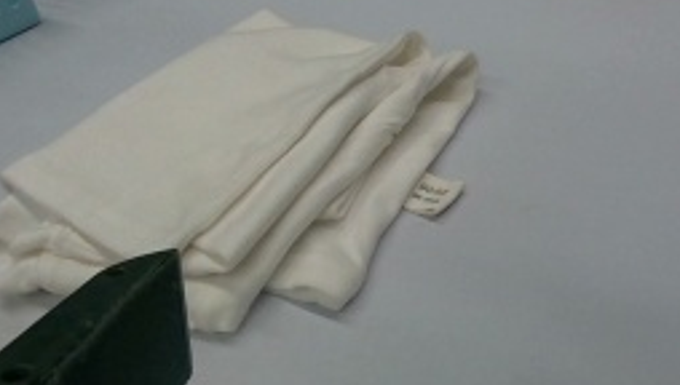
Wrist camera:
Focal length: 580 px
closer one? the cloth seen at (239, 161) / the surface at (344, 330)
surface at (344, 330)
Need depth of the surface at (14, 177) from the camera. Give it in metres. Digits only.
0.246
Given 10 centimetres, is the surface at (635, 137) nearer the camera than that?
no
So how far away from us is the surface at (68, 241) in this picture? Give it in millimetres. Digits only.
221
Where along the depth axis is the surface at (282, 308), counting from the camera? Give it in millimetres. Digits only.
198
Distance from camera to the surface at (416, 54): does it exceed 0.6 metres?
no
